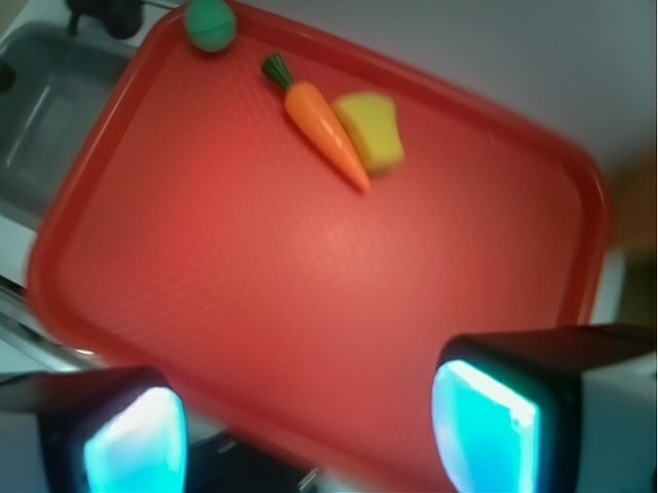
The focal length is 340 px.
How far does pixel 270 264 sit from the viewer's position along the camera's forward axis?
0.284 meters

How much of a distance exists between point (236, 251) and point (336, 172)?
11.0 centimetres

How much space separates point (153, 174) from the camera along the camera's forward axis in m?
0.287

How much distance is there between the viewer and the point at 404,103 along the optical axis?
1.013 ft

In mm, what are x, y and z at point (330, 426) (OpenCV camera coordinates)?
(14, 140, 267)

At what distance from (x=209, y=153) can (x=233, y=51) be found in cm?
10.3

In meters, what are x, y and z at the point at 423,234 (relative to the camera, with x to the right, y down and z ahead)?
(0.096, -0.015, 0.294)

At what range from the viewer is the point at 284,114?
30.3 centimetres

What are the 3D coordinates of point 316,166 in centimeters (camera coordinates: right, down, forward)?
(0.3, -7.4, 29.7)

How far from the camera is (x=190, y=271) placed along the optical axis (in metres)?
0.279

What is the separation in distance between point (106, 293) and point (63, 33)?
27.6cm

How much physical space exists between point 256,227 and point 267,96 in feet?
0.399

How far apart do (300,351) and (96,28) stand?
1.227 ft

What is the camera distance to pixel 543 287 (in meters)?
0.294

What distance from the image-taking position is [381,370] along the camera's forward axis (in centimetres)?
27.7

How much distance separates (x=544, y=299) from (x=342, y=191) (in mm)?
205

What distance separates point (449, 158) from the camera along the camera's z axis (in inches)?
11.93

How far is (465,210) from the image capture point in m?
0.299
